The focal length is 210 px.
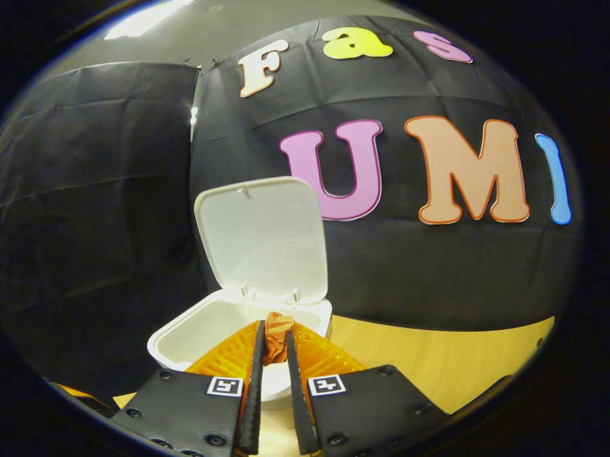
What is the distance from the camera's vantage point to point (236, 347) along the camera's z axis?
3.63 inches

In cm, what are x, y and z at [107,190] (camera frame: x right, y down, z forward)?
(-73.7, -20.2, 51.7)

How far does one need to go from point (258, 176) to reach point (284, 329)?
2.179ft

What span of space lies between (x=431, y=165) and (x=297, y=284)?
0.46 meters

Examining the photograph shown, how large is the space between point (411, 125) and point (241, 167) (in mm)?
602

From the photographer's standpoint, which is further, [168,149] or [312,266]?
[168,149]

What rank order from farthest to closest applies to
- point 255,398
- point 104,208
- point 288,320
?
point 104,208 > point 288,320 > point 255,398

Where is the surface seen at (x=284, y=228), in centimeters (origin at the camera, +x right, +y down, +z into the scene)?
(-2.4, 0.0, 25.1)

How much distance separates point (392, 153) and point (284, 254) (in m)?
0.43

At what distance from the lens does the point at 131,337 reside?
538mm

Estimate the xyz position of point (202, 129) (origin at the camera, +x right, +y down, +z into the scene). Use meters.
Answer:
(-0.461, -0.560, 0.815)

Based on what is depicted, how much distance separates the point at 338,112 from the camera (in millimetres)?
520

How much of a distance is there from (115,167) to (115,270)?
47.7cm

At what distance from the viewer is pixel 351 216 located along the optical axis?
0.58 m

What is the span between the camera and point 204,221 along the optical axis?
276 millimetres

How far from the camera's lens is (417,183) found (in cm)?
47.3

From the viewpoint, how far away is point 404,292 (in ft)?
1.78

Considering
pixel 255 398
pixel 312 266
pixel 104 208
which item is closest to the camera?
pixel 255 398

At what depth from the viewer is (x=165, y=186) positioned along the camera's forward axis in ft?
2.48

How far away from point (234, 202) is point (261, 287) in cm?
14.5

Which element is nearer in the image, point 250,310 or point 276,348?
point 276,348

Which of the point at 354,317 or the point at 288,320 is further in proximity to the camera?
the point at 354,317

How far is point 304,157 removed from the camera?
602 millimetres
